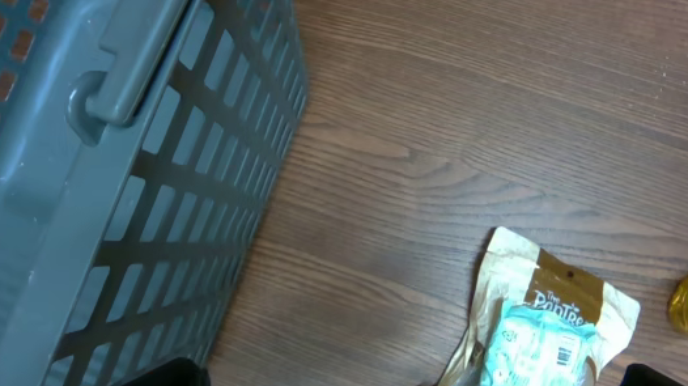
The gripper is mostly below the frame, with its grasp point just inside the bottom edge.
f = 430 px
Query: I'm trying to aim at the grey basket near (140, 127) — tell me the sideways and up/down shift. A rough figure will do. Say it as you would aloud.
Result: Left eighty-eight millimetres, then up forty-two millimetres.
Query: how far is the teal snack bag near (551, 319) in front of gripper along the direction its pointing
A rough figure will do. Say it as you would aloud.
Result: Two hundred eleven millimetres.
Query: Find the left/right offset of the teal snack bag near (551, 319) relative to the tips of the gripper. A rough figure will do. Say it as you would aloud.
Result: Right one hundred twenty millimetres.
